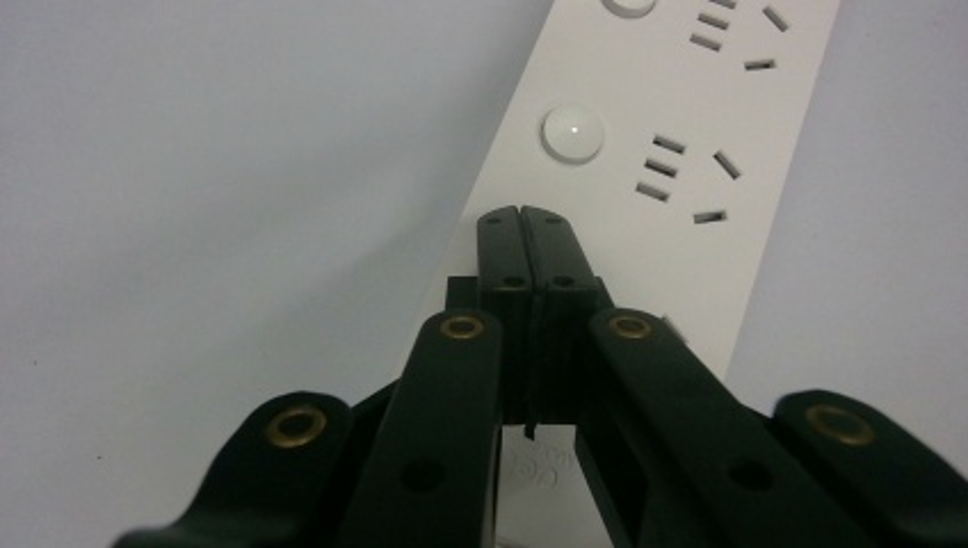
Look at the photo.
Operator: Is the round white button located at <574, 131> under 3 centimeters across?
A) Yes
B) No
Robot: A
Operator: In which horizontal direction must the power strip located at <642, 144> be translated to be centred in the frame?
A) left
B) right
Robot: A
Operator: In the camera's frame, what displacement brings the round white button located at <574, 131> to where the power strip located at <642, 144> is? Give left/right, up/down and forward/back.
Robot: Right 1.6 centimeters; down 0.3 centimeters; forward 0.1 centimeters.
